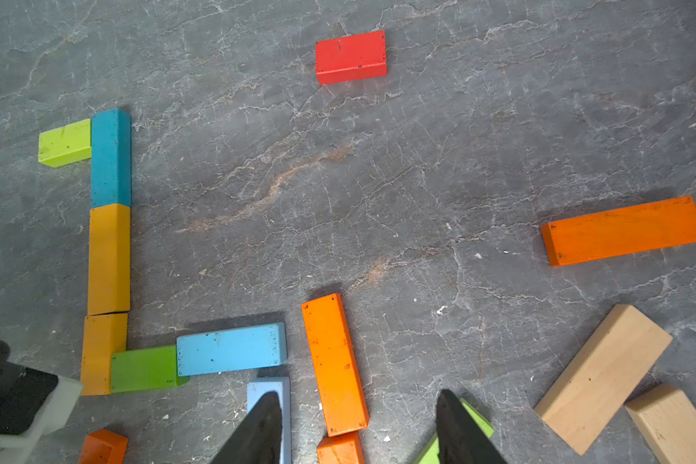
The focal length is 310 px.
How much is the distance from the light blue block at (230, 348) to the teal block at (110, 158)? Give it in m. 0.206
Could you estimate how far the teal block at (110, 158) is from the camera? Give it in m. 0.286
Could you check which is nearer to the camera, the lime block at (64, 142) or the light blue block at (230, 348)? light blue block
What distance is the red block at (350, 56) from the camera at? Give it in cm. 25.9
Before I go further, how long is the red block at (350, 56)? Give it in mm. 61
